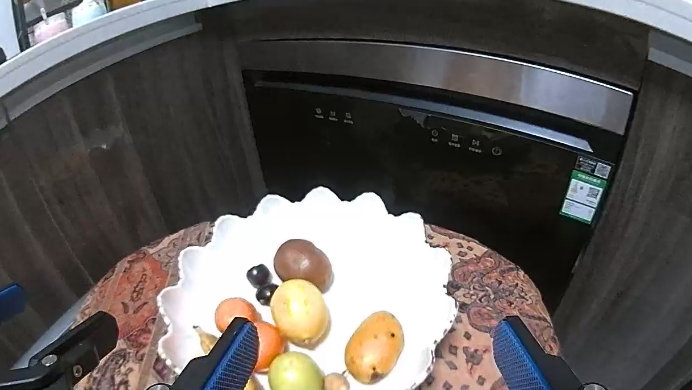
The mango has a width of 65 mm.
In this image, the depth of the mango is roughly 283 mm.
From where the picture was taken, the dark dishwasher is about 475 mm away.
